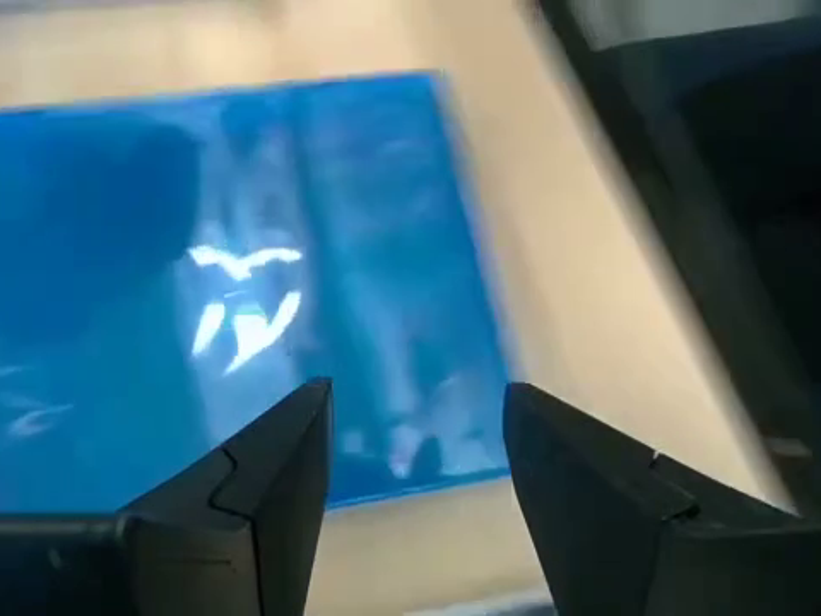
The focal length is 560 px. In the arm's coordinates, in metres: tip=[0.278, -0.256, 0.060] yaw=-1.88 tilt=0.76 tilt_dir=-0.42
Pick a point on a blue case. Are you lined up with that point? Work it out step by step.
Blue case: pixel (175, 254)
Spot straight below the gripper: (397, 454)
Offset right in the image ~ -0.068 m
Offset up in the image ~ 0.059 m
Image right, in the arm's axes = (cos(yaw), sin(yaw)) = (cos(-1.88), sin(-1.88)) = (-0.304, -0.953)
Image up, in the arm's axes = (-sin(yaw), cos(yaw)) = (0.953, -0.304)
Move = offset right * image right + offset up * image up = -0.068 * (-0.304, -0.953) + 0.059 * (0.953, -0.304) = (0.077, 0.047) m
Goal = tip + move = (0.278, -0.256) + (0.077, 0.047) = (0.355, -0.209) m
Distance to move = sqrt(0.077**2 + 0.047**2) = 0.090 m
Lined up (within 0.02 m)? 0.090 >= 0.02, so no
